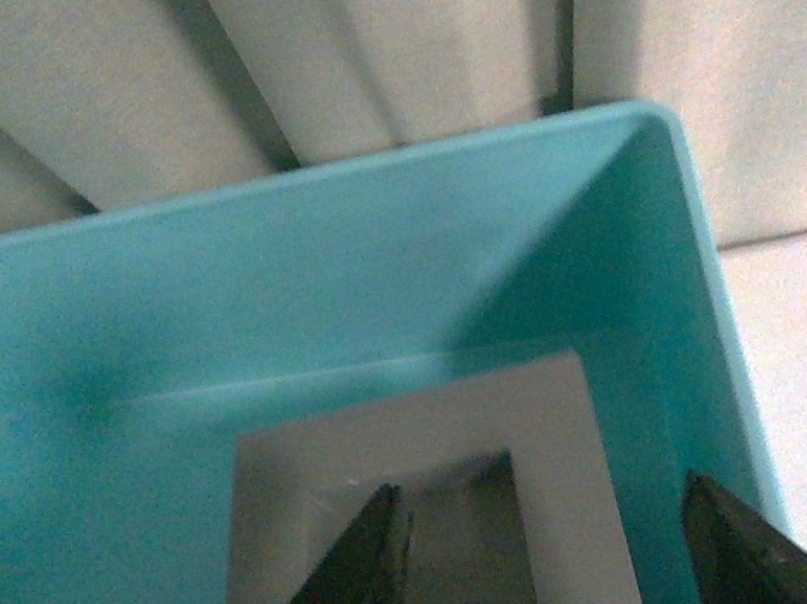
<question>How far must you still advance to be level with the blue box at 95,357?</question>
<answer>15.5cm.</answer>
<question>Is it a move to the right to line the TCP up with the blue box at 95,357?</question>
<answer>No.</answer>
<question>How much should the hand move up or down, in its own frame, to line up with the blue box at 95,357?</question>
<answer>7.2cm down.</answer>
